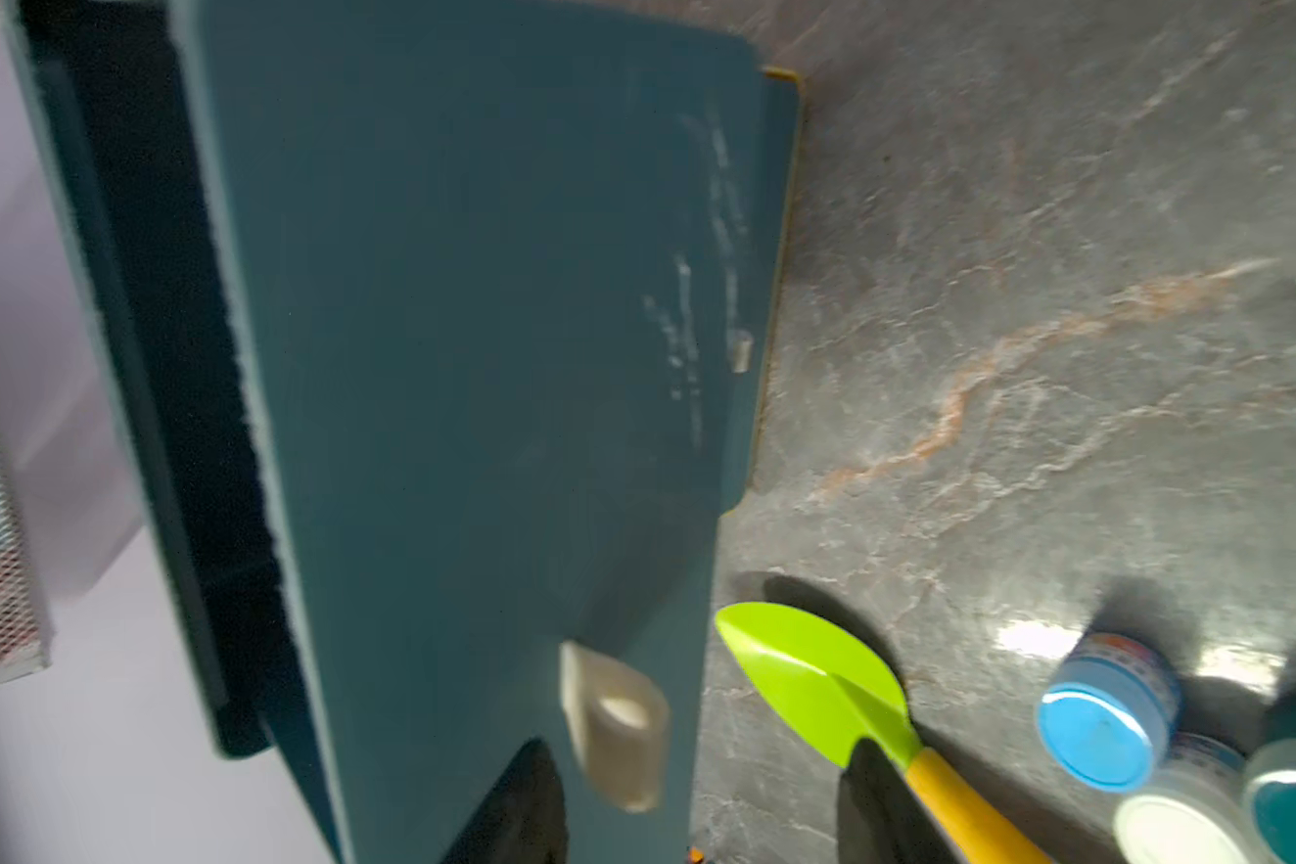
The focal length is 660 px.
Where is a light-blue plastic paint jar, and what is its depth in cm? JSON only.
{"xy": [1109, 703], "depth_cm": 19.5}
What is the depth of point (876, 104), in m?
0.24
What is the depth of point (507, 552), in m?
0.09
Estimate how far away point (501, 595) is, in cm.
9.0
